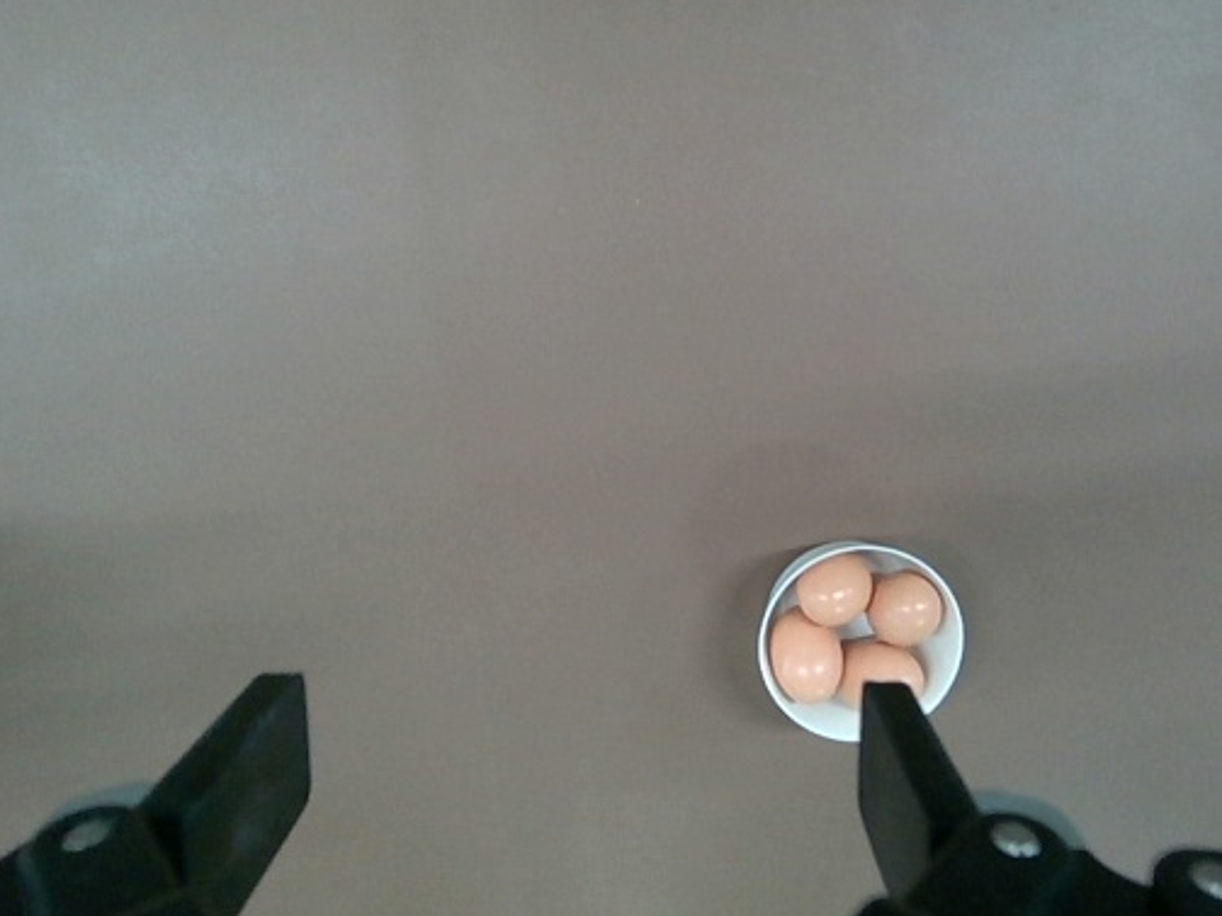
What gripper opening do I need for the tan-orange egg at pixel (x=904, y=608)? Tell me briefly.
About 4.3 centimeters.
How far is the tan-orange egg at pixel (x=904, y=608) located from the bowl at pixel (x=834, y=720)? Answer in a sentence.
That's roughly 7.8 centimeters.
How far away from the viewer does the tan-orange egg at pixel (x=904, y=608) sit? Tell me briefly.
Roughly 53.7 centimeters from the viewpoint.
How far is the bowl from me, looking through this camera? Tell me briefly.
54.5 centimeters, roughly.
